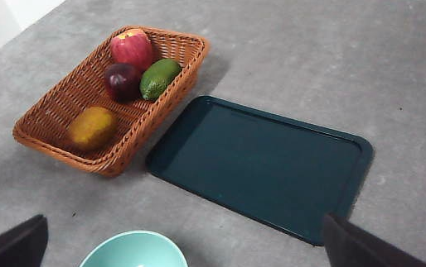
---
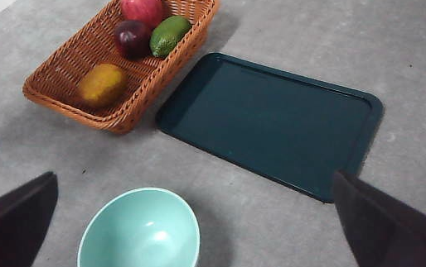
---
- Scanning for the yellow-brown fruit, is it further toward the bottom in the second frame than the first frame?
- no
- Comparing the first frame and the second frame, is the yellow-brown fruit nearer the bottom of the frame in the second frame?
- no
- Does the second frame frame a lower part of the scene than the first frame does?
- yes
